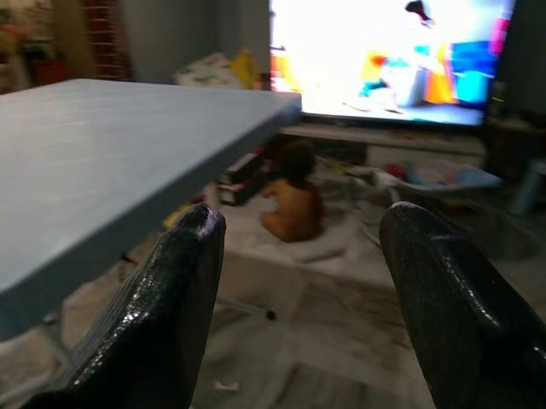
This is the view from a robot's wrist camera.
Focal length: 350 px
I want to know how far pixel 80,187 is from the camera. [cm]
Somewhere near 41.8 centimeters.
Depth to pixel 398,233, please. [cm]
I'd estimate 8.8 centimeters.
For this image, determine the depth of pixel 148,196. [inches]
Roughly 14.9 inches.
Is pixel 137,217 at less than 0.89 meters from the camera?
yes
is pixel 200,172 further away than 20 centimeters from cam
yes
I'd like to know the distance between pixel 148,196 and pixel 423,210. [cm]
33.6 centimeters
